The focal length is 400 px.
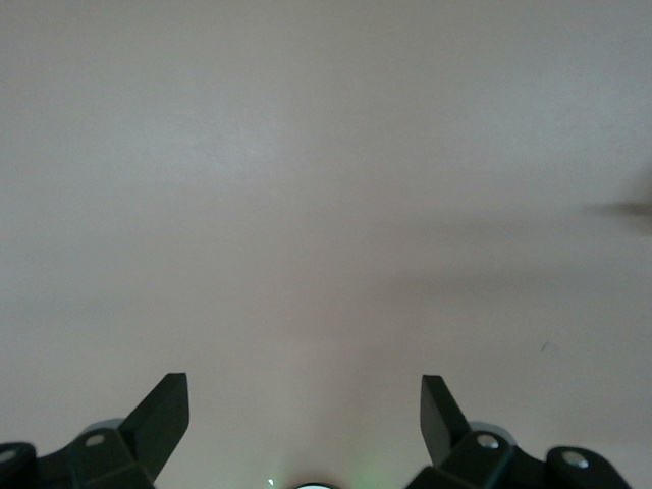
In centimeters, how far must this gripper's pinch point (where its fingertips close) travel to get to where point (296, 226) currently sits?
45.6

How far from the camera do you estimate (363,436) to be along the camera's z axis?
66.9 cm

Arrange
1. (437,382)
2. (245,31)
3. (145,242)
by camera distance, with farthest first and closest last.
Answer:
(145,242)
(245,31)
(437,382)

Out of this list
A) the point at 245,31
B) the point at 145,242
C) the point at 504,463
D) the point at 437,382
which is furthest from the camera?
the point at 145,242

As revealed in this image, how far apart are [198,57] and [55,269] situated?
1.331ft

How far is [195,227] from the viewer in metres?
0.61

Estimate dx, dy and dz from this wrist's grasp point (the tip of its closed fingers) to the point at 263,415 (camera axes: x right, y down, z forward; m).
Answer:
(-0.101, 0.220, 0.504)

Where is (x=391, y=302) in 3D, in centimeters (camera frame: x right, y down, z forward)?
(9.9, 8.4, 62.5)

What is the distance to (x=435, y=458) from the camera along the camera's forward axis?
0.13m

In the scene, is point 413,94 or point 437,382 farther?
point 413,94

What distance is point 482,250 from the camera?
60.6 centimetres

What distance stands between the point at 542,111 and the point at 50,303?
2.701ft

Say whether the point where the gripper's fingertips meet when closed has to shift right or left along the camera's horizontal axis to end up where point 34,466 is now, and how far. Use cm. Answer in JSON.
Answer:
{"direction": "left", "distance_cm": 6.9}

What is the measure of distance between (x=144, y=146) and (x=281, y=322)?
0.34 m

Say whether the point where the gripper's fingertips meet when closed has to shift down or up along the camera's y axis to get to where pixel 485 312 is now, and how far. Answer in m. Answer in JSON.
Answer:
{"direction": "down", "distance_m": 0.038}

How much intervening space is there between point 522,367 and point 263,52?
630 millimetres

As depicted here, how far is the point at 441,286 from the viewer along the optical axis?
0.62 m

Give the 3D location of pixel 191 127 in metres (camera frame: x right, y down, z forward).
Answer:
(-0.206, -0.180, 0.586)

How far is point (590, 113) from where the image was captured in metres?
0.56

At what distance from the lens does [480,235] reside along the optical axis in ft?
1.98

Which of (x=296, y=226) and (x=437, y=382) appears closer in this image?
(x=437, y=382)

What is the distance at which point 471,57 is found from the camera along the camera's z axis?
557mm

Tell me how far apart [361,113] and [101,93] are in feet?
1.27

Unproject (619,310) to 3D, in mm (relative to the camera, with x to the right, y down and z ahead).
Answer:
(457, 96, 615)

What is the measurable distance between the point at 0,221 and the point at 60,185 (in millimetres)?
118

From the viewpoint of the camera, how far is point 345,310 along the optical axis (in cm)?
63.0
